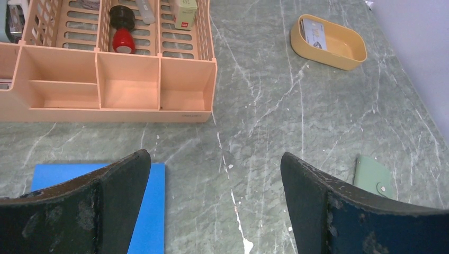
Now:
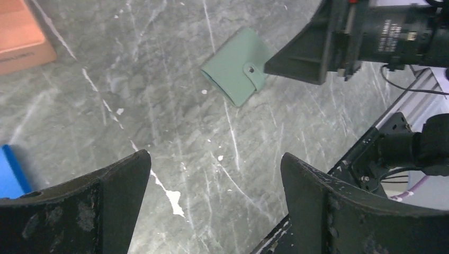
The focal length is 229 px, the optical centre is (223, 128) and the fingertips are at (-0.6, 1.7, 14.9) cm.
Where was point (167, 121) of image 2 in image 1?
[258, 184]
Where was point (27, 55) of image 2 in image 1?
[197, 116]
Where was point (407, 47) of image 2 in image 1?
out of view
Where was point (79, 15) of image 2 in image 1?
[225, 101]
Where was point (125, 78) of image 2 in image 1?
[240, 145]
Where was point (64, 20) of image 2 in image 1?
[217, 101]
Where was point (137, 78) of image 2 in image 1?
[247, 148]
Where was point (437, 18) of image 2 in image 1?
out of view
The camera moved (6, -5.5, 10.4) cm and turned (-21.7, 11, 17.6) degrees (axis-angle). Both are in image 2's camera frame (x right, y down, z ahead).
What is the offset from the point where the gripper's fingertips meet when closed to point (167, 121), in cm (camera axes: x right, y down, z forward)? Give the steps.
In image 1: (258, 184)
Lens distortion: small
Corrected for the turn = (258, 184) rotated by (21.7, -11, -17.6) degrees = (215, 91)
Parallax in x = 215 − 167 = 48 px
Pixels from centre = 215 − 223 = -8 px
Depth = (focal length × move right − pixels from centre × move ahead) ÷ parallax = (229 × 6 − (-8) × 10.4) ÷ 48 = (1374 − (-83.2)) ÷ 48 = 1457.2 ÷ 48 = 30.4 cm
Right of the camera = (x − centre x) × depth ÷ focal length = (167 − 223) × 30.4 ÷ 229 = -7.4 cm
Down from the camera = (y − centre y) × depth ÷ focal length = (121 − 128) × 30.4 ÷ 229 = -0.9 cm
Offset = (right, down, depth) − fingertips = (-7.4, -0.9, 30.4) − (-0.6, 1.7, 14.9) = (-6.8, -2.6, 15.5) cm
Between the fingers? no
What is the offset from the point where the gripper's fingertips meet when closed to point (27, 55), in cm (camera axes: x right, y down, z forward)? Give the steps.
In image 1: (197, 116)
Lens distortion: small
Corrected for the turn = (197, 116) rotated by (21.7, -11, -17.6) degrees = (129, 39)
Parallax in x = 129 − 27 = 102 px
Pixels from centre = 129 − 223 = -94 px
Depth = (focal length × move right − pixels from centre × move ahead) ÷ parallax = (229 × 6 − (-94) × 10.4) ÷ 102 = (1374 − (-977.6)) ÷ 102 = 2351.6 ÷ 102 = 23.1 cm
Right of the camera ≈ -20.1 cm
Down from the camera ≈ -7.4 cm
Offset = (right, down, depth) − fingertips = (-20.1, -7.4, 23.1) − (-0.6, 1.7, 14.9) = (-19.5, -9.1, 8.2) cm
Between the fingers? no
